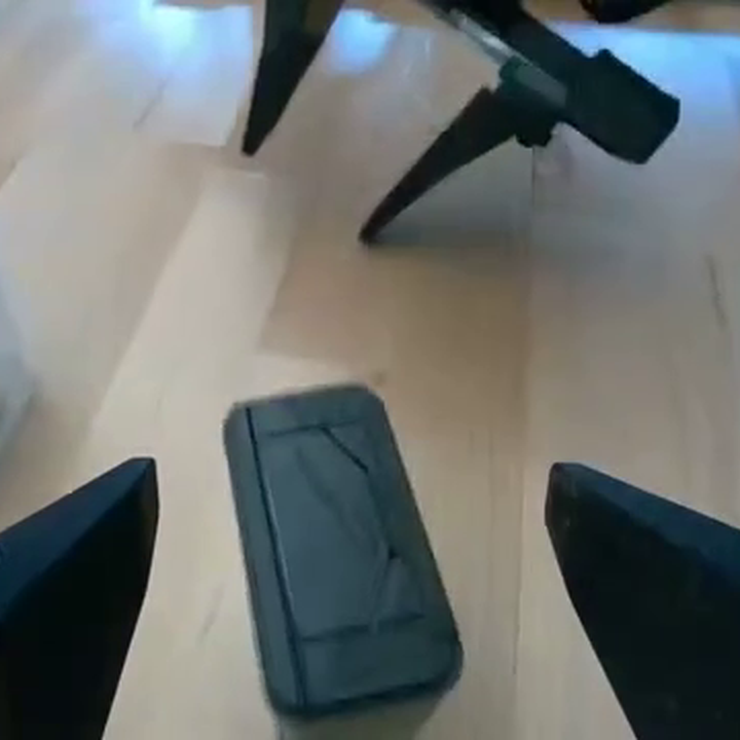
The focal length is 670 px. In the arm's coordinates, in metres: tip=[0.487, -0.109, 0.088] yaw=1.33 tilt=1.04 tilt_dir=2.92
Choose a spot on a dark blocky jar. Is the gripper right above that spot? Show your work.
Dark blocky jar: pixel (336, 543)
Where the gripper would land: (336, 501)
Error right in the image ~ 0.000 m
Error up in the image ~ -0.008 m
Image right, in the arm's axes = (cos(yaw), sin(yaw)) = (cos(1.33), sin(1.33)) = (0.238, 0.971)
Image up, in the arm's axes = (-sin(yaw), cos(yaw)) = (-0.971, 0.238)
Move = error right * image right + error up * image up = 0.000 * (0.238, 0.971) + (-0.008) * (-0.971, 0.238) = (0.008, -0.002) m
New position = tip + move = (0.487, -0.109) + (0.008, -0.002) = (0.495, -0.111) m
Distance to move = sqrt(0.008**2 + (-0.002)**2) = 0.008 m
Lined up (within 0.02 m)? 0.008 < 0.02, so yes
